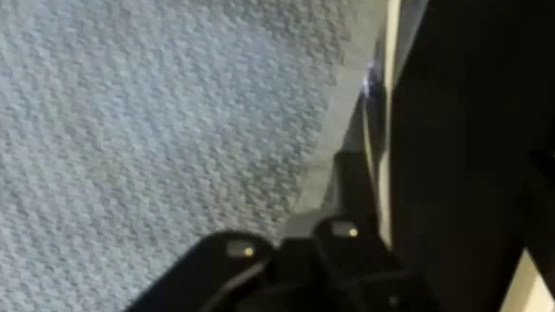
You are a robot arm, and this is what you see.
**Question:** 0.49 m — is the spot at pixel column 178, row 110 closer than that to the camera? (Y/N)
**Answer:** Y.

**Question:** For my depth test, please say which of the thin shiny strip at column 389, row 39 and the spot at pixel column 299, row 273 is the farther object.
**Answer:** The thin shiny strip at column 389, row 39.

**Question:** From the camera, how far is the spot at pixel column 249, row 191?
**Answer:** 0.210 m.

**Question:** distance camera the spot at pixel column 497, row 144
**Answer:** 0.218 m.

